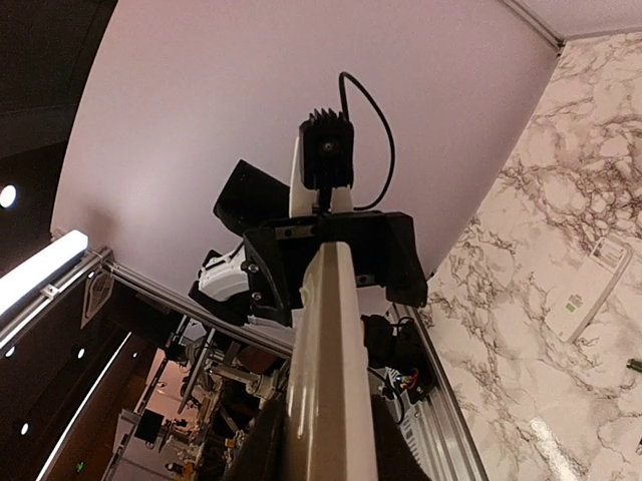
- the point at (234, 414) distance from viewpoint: 3.21 m
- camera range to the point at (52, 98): 2.28 m
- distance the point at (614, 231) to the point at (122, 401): 5.84 m
